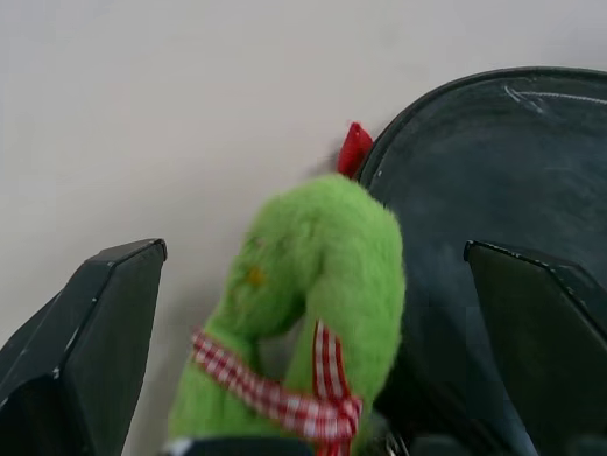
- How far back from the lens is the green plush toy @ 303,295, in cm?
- 9.9 centimetres
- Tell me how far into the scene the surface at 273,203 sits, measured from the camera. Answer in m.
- 0.106 metres
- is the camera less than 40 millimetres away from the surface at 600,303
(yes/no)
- no
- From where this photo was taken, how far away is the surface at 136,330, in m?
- 0.084 metres
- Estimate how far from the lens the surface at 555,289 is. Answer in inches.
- 2.9 inches
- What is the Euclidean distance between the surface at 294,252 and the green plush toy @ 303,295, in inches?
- 0.4 inches
